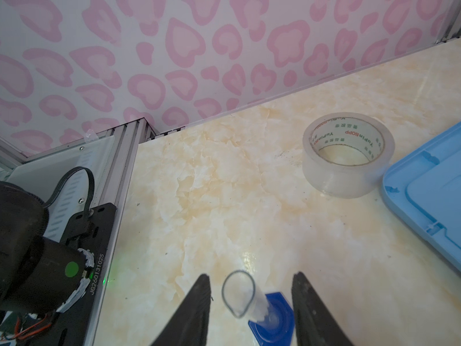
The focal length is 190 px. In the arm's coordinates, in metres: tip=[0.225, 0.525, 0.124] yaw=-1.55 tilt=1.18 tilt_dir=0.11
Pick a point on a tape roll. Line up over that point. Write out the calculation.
Tape roll: at (346, 154)
Spot straight below the gripper: (271, 313)
Error right in the image ≈ 0.120 m
Error up in the image ≈ 0.171 m
Image right, in the arm's axes = (cos(yaw), sin(yaw)) = (cos(-1.55), sin(-1.55)) = (0.021, -1.000)
Image up, in the arm's axes = (-sin(yaw), cos(yaw)) = (1.000, 0.021)
Move = error right · image right + error up · image up = 0.120 · (0.021, -1.000) + 0.171 · (1.000, 0.021) = (0.174, -0.116) m
New position = tip + move = (0.225, 0.525) + (0.174, -0.116) = (0.399, 0.409) m
Length of the move = √(0.174² + (-0.116)²) = 0.209 m
Already lined up (within 0.02 m)? 0.209 ≥ 0.02, so no
